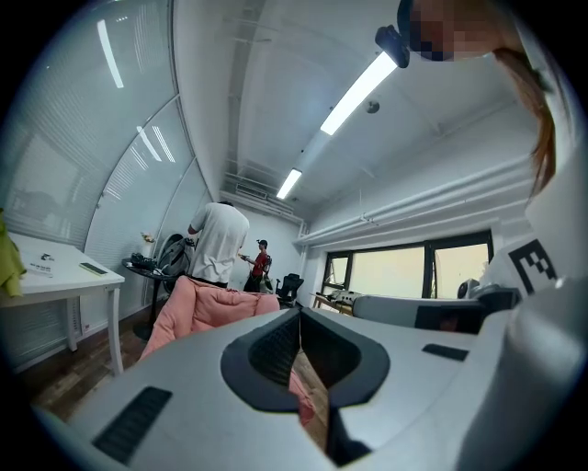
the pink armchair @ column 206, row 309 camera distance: 63.6 centimeters
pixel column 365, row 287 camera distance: 241.4 centimeters
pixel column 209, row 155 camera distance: 218.6 centimeters
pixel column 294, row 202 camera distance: 418.7 centimeters
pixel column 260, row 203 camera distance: 392.8 centimeters
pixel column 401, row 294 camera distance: 171.0 centimeters
